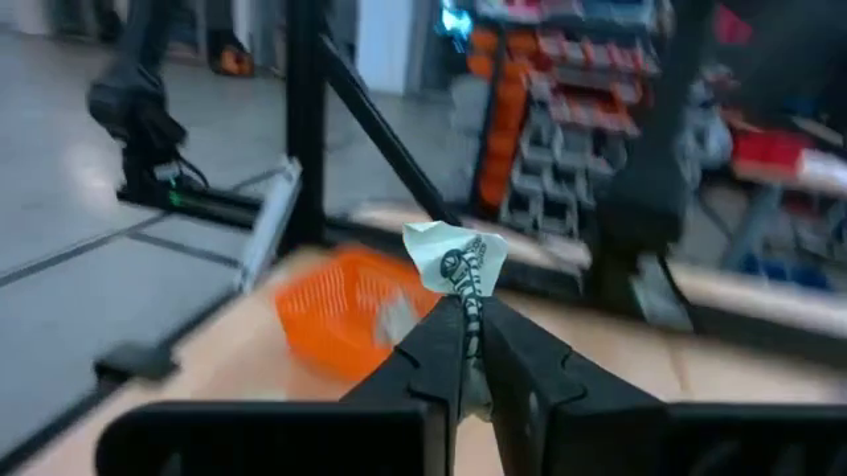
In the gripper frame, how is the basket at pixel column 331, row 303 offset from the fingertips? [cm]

Left 9.7 cm, down 13.4 cm, forward 24.8 cm

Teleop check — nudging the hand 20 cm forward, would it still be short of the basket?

Yep

